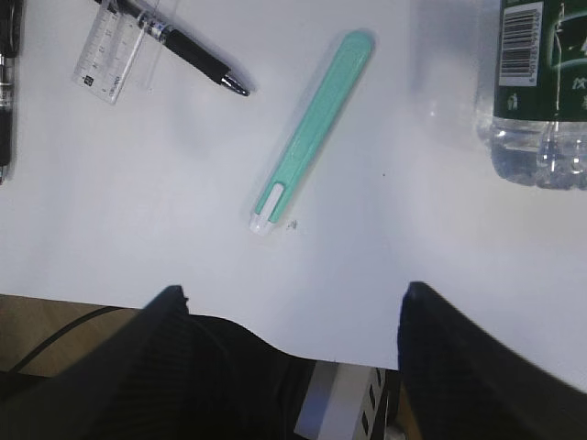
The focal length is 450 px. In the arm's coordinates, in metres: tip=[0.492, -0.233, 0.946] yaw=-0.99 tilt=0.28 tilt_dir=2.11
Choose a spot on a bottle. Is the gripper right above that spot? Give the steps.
Bottle: at (538, 127)
Going straight down, the gripper lands at: (359, 143)
Gap right in the image ≈ 0.076 m
Gap up in the image ≈ 0.027 m
Image right, in the arm's axes = (cos(yaw), sin(yaw)) = (cos(-0.99), sin(-0.99)) = (0.549, -0.836)
Image up, in the arm's axes = (-sin(yaw), cos(yaw)) = (0.836, 0.549)
Move = gap right * image right + gap up * image up = 0.076 * (0.549, -0.836) + 0.027 * (0.836, 0.549) = (0.064, -0.049) m
Target = tip + move = (0.492, -0.233) + (0.064, -0.049) = (0.556, -0.282) m
Length of the move = sqrt(0.064^2 + (-0.049)^2) = 0.081 m
Lined up (within 0.02 m)? 0.081 >= 0.02, so no
